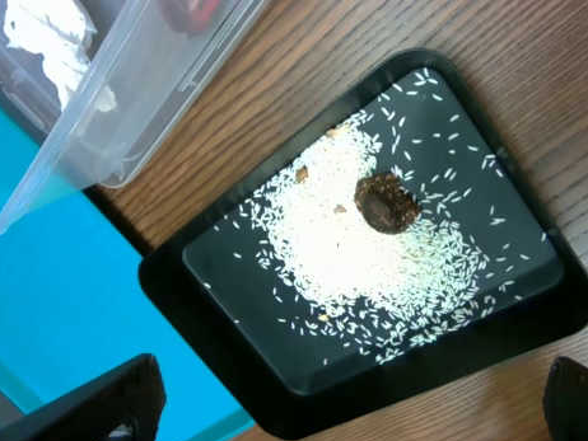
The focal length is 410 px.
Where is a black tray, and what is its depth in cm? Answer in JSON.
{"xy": [299, 393], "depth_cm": 36.1}
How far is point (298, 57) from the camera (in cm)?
26.1
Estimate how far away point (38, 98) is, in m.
0.316
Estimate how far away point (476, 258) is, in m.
0.276
